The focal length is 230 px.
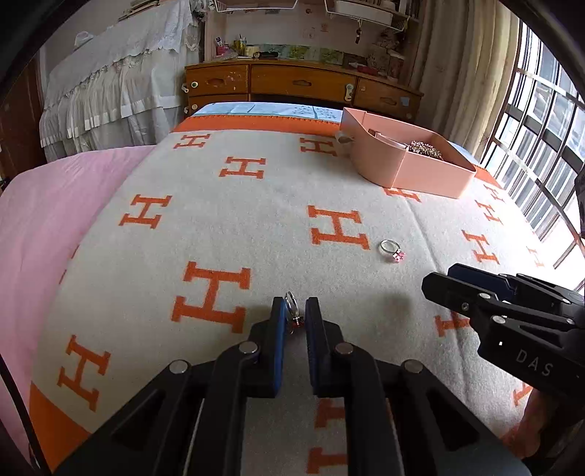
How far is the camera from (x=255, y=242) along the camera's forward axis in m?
0.161

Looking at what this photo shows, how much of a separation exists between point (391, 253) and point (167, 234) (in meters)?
0.177

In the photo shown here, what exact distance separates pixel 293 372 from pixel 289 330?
0.024 metres

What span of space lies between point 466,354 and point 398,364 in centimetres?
6.2

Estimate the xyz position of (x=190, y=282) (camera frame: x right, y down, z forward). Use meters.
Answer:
(-0.066, 0.022, 0.135)

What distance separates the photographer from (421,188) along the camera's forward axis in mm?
227

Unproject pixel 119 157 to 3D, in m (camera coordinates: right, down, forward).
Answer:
(-0.514, -0.272, 0.484)

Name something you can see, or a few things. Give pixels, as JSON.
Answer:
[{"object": "red stone", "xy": [291, 302]}]

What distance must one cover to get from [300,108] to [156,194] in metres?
0.347

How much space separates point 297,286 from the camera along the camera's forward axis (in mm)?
141

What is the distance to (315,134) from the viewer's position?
0.988 ft

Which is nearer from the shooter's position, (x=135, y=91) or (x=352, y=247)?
(x=352, y=247)

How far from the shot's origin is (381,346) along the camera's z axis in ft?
0.386

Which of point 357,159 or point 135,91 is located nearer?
point 357,159

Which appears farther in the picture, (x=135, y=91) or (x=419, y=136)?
(x=135, y=91)

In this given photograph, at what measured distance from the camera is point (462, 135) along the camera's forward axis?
1.827 ft

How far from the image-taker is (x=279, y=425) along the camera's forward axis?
0.087 meters

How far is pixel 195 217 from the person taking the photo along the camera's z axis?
0.567ft
